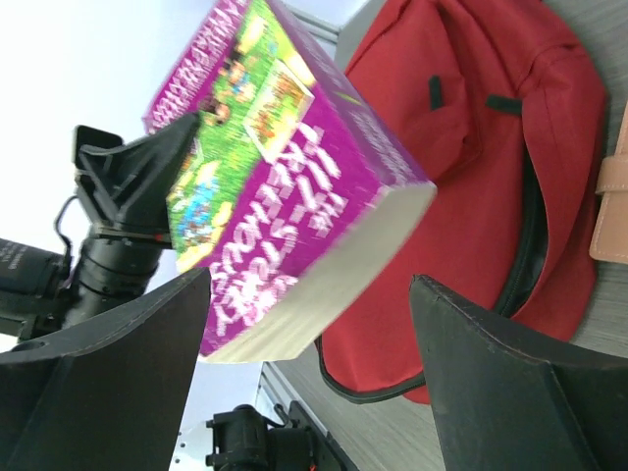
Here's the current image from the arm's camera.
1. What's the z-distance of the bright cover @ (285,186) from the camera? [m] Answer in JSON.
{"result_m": 0.17}
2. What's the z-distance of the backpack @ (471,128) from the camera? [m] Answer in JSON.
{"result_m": 0.29}
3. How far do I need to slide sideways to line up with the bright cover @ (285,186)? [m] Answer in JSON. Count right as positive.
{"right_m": -0.01}
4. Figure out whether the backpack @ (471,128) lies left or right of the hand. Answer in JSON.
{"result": "right"}
